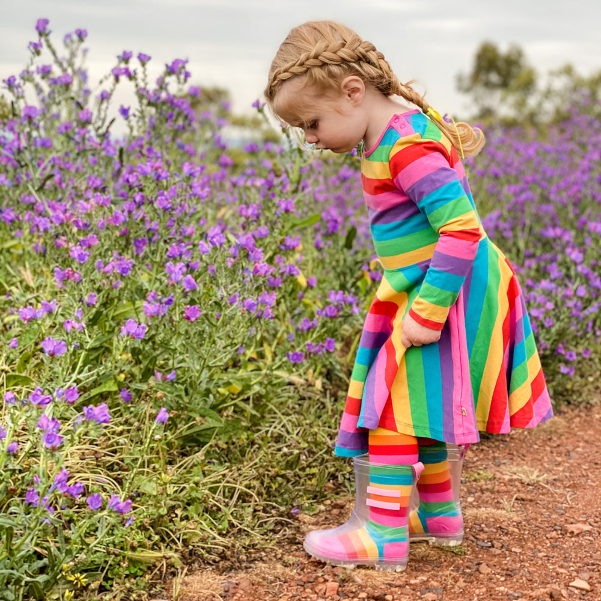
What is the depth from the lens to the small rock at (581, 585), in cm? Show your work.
Opposite edges: (569, 583), (590, 589)
Physical size across the line of sight ≈ 6.0 cm
Size in pixels = √((590 − 569)² + (589 − 583)²) = 22 px
Focal length ≈ 780 px
Depth = focal length × physical size / size in pixels = 780 × 6.0 / 22 = 212.7 cm
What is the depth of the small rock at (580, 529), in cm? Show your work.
Opposite edges: (566, 530), (592, 527)
Physical size across the line of sight ≈ 8.5 cm
Size in pixels = √((592 − 566)² + (530 − 527)²) = 26 px
Depth = focal length × physical size / size in pixels = 780 × 8.5 / 26 = 255.0 cm
